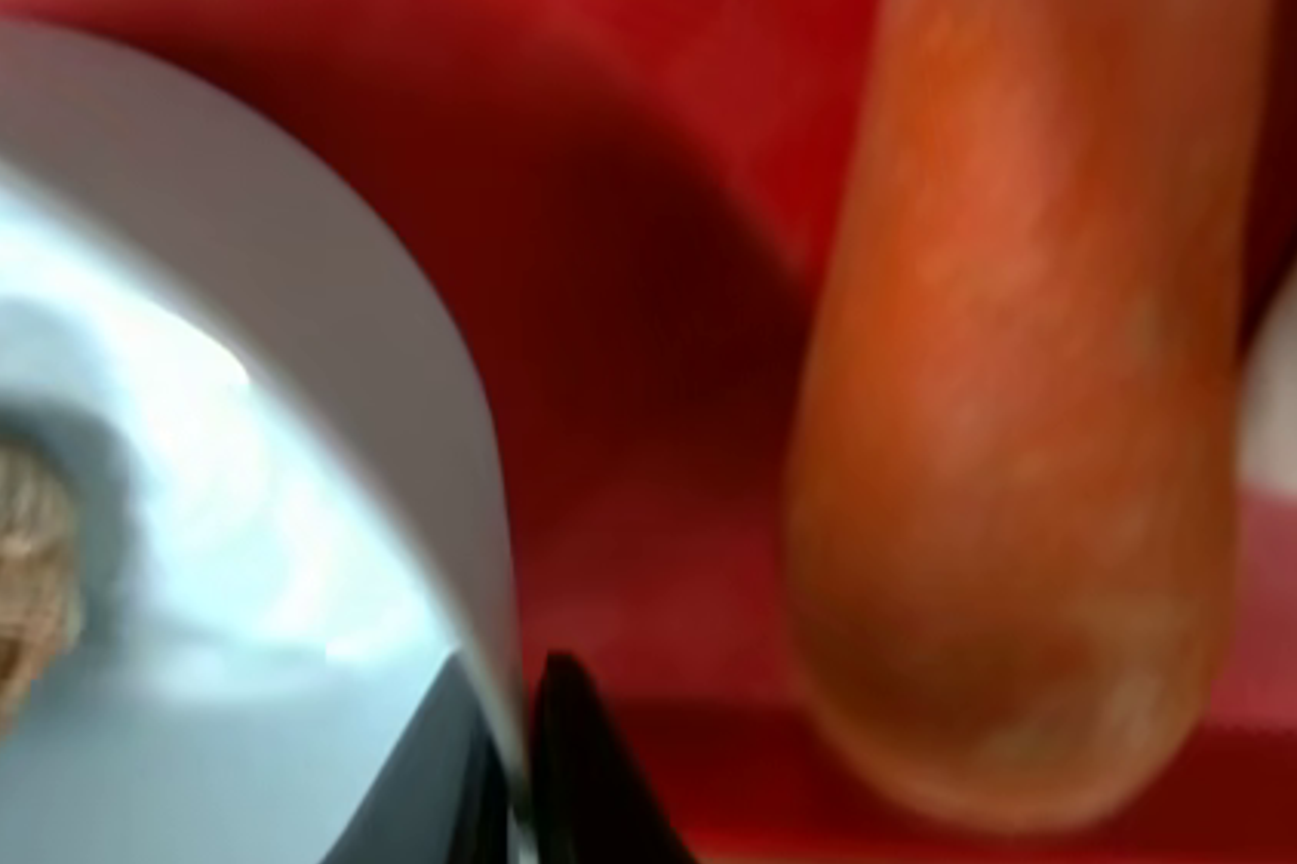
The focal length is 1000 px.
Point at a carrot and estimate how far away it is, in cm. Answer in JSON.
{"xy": [1009, 465], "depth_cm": 7.5}
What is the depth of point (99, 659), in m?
0.123
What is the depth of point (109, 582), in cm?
12.0
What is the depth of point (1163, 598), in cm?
7.7
